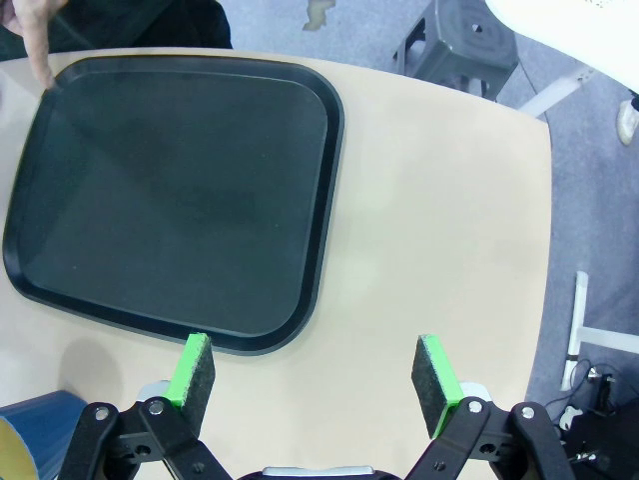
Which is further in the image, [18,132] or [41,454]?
[18,132]

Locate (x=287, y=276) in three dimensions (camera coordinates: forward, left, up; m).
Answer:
(0.308, 0.028, -0.023)

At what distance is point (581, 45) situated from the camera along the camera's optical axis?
35.6 cm

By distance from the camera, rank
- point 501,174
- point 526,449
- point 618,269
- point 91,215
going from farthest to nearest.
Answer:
point 618,269 → point 501,174 → point 91,215 → point 526,449

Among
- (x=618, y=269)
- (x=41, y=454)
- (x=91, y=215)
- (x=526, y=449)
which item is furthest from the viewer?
(x=618, y=269)

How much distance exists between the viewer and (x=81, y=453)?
7.0cm

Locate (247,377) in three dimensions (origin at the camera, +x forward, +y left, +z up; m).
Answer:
(0.304, 0.065, -0.114)

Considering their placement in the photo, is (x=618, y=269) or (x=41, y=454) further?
(x=618, y=269)

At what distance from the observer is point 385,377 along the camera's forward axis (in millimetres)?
310

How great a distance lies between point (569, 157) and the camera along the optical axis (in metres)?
1.21

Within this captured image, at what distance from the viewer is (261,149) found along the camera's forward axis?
1.028ft

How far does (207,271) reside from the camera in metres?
0.30

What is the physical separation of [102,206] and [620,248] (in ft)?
5.90

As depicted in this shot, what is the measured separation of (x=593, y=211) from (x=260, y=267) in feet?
4.97

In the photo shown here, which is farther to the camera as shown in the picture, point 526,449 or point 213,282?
point 213,282

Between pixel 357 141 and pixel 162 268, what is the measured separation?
212 millimetres

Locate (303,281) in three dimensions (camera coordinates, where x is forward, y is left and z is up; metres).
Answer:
(0.308, 0.015, -0.027)

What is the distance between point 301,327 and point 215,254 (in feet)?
0.32

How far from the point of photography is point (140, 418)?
91 mm

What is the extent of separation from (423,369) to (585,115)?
174.4 centimetres

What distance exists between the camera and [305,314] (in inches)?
11.64

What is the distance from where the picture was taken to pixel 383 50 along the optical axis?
1206 mm

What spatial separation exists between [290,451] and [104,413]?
260 mm
